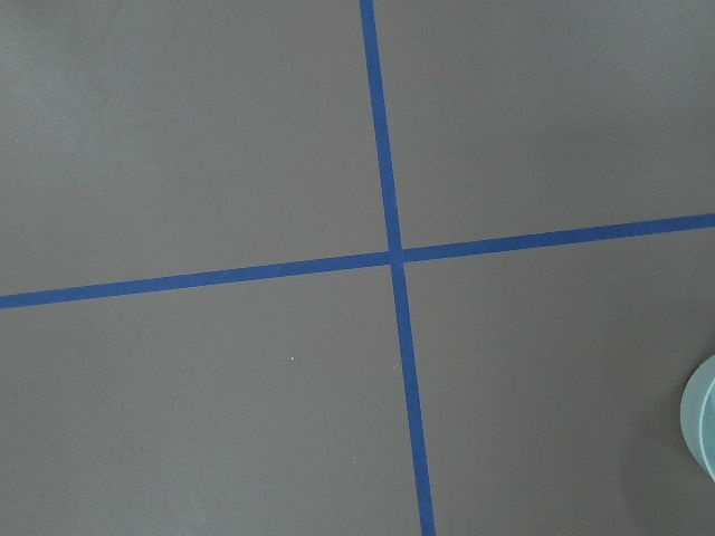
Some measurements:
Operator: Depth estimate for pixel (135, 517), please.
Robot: around 39.3 centimetres
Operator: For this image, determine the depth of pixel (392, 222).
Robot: around 38.8 centimetres
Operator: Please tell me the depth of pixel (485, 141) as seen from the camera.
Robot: around 38.5 centimetres
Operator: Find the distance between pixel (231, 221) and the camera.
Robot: around 39.5 centimetres
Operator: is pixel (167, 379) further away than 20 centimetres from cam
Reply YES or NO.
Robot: YES
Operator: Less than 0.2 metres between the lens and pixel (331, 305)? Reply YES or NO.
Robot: NO
